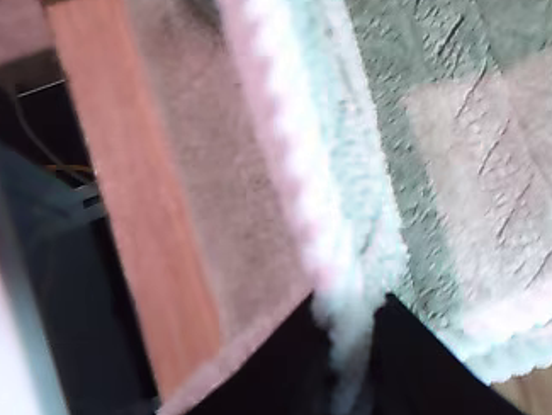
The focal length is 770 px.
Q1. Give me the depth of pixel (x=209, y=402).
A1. 0.093 m

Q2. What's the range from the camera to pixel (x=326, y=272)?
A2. 0.108 m

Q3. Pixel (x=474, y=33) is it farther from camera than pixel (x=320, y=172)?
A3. Yes

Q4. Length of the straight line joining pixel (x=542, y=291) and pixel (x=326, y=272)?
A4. 0.117 m

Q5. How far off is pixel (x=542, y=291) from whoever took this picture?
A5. 0.205 m

